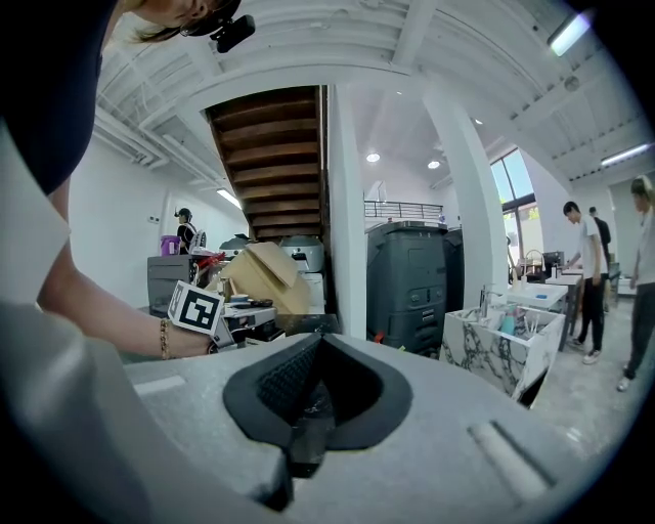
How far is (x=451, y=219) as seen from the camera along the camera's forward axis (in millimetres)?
5022

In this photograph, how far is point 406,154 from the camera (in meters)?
4.658

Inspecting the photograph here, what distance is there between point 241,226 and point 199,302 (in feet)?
15.241

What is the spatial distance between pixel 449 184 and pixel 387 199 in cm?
266.8

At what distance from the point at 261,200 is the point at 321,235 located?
114.6 centimetres

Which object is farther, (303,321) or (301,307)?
(301,307)

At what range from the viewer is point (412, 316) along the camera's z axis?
2.866 feet

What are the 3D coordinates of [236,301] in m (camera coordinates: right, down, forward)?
(-0.361, 0.168, 0.562)

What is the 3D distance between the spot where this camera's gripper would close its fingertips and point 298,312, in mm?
629

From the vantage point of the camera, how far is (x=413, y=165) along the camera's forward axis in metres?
5.341

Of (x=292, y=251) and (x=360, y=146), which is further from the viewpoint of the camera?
(x=360, y=146)

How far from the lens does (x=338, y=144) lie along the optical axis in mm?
1071

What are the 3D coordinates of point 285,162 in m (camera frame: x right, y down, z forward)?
(-0.517, -1.222, 1.713)

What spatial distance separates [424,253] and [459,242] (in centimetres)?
47.1

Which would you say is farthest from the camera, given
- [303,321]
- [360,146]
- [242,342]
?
[360,146]

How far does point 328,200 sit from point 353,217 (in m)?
1.880

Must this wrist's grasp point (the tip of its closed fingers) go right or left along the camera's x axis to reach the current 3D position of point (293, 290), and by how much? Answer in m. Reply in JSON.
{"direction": "left", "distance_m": 0.162}

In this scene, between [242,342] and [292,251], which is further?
[292,251]

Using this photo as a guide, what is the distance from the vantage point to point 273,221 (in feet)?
7.921

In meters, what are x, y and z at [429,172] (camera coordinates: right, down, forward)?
(4.431, -3.766, 5.417)

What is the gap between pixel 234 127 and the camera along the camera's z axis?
1290 mm

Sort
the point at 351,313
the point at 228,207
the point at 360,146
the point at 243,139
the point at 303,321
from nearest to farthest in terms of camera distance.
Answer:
the point at 303,321 → the point at 351,313 → the point at 243,139 → the point at 228,207 → the point at 360,146

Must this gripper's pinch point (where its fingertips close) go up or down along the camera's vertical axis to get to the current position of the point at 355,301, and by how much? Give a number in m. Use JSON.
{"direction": "down", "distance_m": 0.184}

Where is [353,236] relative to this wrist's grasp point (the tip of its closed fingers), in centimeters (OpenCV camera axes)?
(16.2, -18.3, 75.9)

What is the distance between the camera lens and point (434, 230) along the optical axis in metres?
0.920

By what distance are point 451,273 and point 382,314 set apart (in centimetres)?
68.5

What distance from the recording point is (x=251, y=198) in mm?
2009
